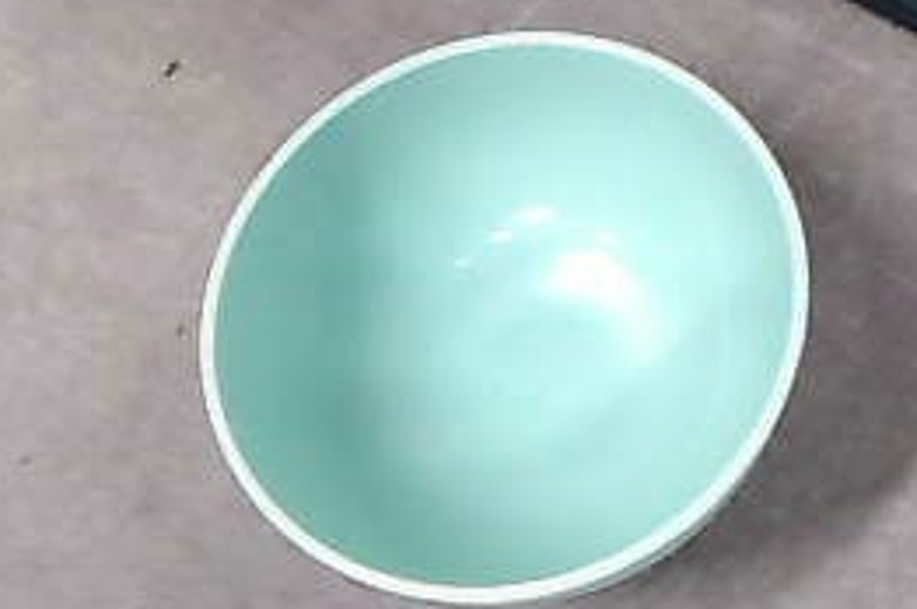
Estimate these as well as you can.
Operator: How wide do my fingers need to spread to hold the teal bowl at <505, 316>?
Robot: I'd estimate 0.120 m.
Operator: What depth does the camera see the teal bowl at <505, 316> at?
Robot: Its depth is about 0.361 m.
